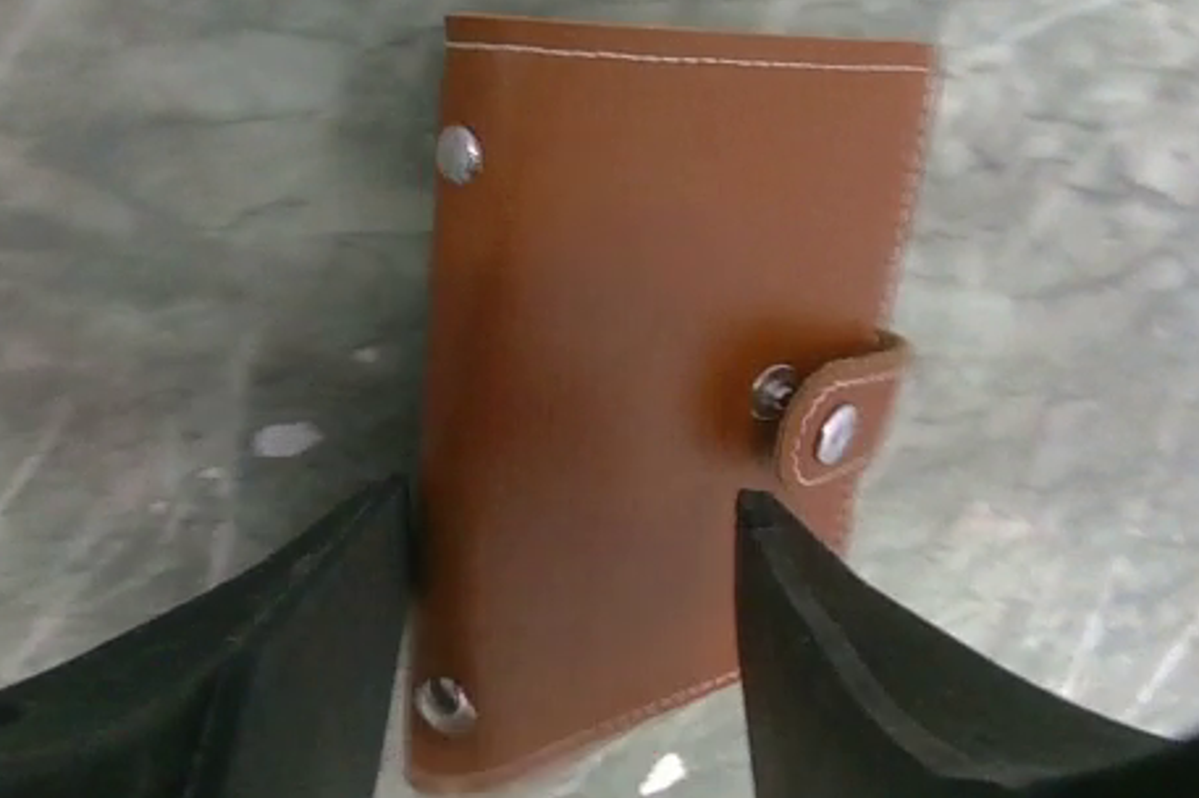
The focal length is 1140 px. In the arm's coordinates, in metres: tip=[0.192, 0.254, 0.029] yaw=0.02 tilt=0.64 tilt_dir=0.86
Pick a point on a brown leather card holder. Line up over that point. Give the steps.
Brown leather card holder: at (678, 169)
Spot straight below the gripper: (551, 492)
Offset right in the picture ≈ 0.020 m
Offset up in the picture ≈ 0.042 m
Picture right, in the arm's axes = (cos(yaw), sin(yaw)) = (cos(0.02), sin(0.02)) = (1.000, 0.020)
Picture up, in the arm's axes = (-sin(yaw), cos(yaw)) = (-0.020, 1.000)
Move = offset right * picture right + offset up * picture up = 0.020 * (1.000, 0.020) + 0.042 * (-0.020, 1.000) = (0.019, 0.042) m
Goal = tip + move = (0.192, 0.254) + (0.019, 0.042) = (0.211, 0.296) m
Distance to move = sqrt(0.019^2 + 0.042^2) = 0.046 m
Already lined up (within 0.02 m)? 0.046 >= 0.02, so no
